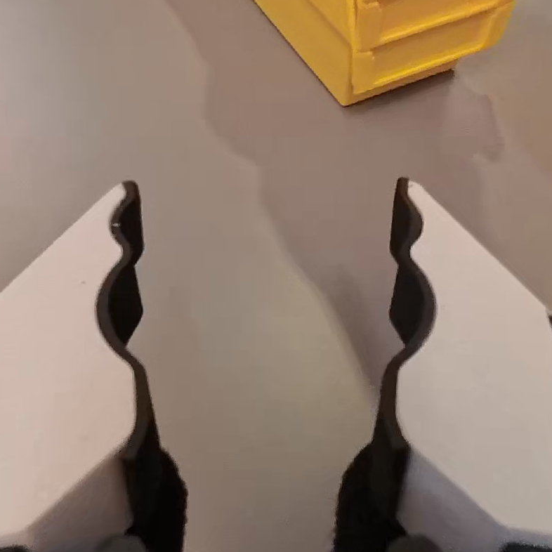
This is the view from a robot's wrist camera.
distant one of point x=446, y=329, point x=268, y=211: Point x=268, y=211
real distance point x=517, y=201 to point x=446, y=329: 8.6 inches
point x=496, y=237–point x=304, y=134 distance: 4.5 inches
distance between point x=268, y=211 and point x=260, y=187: 0.7 inches
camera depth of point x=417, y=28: 10.7 inches
